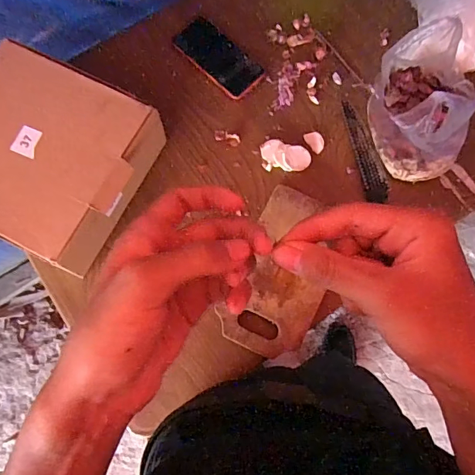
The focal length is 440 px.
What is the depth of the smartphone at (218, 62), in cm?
75.6
